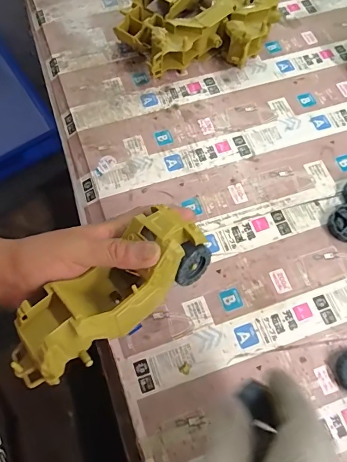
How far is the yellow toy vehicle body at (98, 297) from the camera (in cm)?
29.3
